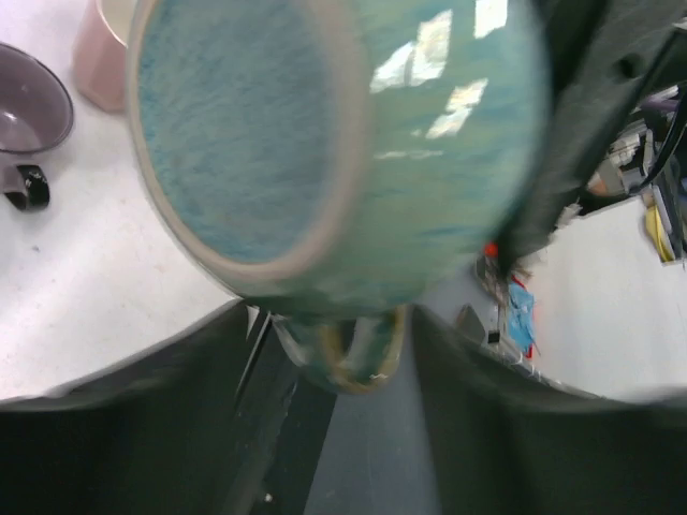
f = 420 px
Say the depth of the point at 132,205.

The camera is 43.6cm from the point at 132,205.

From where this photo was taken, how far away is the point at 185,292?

It's roughly 45.2cm from the lens.

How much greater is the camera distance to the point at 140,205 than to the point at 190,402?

By about 35.4cm.

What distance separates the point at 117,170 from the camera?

It's 43.5cm away.

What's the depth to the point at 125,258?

I'd estimate 41.6cm.

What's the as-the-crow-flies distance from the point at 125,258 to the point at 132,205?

I get 5.8cm.

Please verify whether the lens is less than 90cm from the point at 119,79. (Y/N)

Y

